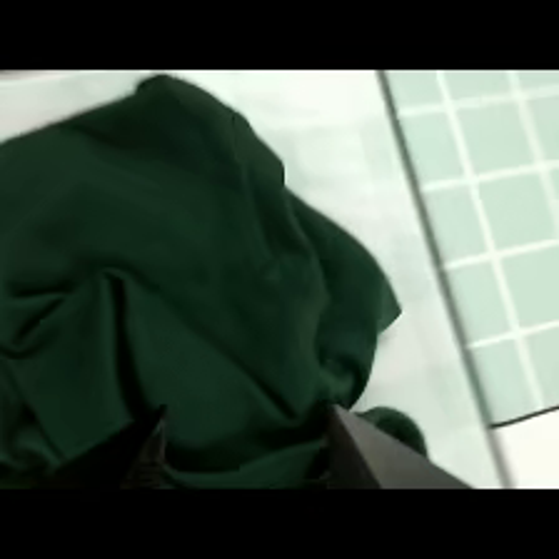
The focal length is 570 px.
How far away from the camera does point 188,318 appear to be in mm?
295

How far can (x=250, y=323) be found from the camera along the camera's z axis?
0.296 metres

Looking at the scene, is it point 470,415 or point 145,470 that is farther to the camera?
point 470,415

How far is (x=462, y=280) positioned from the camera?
0.353 m

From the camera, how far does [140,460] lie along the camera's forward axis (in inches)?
6.17

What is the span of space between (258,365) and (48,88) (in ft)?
0.638

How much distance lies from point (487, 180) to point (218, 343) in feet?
0.675

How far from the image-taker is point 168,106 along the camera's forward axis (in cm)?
30.2

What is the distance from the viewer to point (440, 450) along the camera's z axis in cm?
33.6

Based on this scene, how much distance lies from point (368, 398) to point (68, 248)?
0.186m

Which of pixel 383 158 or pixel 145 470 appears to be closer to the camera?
pixel 145 470

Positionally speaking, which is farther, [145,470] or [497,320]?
[497,320]

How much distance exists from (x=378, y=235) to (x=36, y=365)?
0.208 m

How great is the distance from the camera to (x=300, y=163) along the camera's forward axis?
1.125 feet

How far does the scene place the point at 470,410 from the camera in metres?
0.344

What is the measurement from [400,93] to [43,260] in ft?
0.785

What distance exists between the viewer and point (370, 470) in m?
0.153

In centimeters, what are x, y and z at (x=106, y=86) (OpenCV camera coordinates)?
(-7.8, -12.8, 32.7)

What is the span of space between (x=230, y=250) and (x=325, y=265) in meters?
0.054

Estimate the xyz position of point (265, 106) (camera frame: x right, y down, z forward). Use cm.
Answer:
(1.4, -12.3, 34.4)

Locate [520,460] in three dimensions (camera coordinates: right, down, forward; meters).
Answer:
(0.167, 0.090, 0.345)
